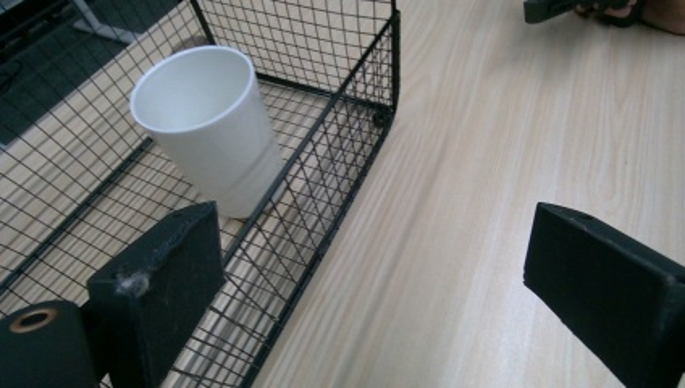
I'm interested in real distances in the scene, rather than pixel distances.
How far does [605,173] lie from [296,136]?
251mm

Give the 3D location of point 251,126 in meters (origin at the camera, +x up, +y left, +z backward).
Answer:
(0.038, 0.052, -0.203)

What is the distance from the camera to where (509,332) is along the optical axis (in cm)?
21.2

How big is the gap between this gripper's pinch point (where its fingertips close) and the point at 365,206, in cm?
15.9

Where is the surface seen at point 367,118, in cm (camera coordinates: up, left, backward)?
(6.9, -2.5, -32.2)

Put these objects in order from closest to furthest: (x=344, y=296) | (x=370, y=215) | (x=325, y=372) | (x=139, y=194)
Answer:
(x=325, y=372) < (x=344, y=296) < (x=370, y=215) < (x=139, y=194)

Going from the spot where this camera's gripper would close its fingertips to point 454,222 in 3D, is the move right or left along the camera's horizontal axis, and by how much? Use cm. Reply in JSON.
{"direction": "right", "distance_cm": 7.3}

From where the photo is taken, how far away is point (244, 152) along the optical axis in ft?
0.686

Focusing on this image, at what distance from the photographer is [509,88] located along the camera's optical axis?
32.8cm

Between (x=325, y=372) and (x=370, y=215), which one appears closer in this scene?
(x=325, y=372)

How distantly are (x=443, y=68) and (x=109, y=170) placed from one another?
336mm

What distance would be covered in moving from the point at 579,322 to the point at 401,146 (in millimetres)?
234

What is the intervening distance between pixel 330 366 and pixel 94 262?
19.9 centimetres

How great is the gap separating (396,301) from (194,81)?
19.8 cm

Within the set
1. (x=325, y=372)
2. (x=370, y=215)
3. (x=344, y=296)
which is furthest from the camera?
(x=370, y=215)

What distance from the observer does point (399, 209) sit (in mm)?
267

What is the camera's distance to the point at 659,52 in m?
0.335

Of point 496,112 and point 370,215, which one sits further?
point 496,112

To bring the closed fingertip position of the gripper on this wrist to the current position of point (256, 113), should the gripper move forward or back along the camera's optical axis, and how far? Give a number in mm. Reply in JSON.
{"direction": "forward", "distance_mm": 91}

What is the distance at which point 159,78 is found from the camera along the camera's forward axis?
8.49 inches

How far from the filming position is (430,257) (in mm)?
243

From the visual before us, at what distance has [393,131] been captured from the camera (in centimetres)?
31.2

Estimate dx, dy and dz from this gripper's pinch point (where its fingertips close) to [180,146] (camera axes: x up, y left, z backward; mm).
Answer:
(32, 97, -76)

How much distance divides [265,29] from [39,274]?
1.113 ft

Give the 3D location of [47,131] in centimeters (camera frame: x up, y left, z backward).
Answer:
(6.3, 30.2, -35.7)

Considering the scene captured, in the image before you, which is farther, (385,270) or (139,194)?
(139,194)

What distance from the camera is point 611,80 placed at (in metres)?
0.321
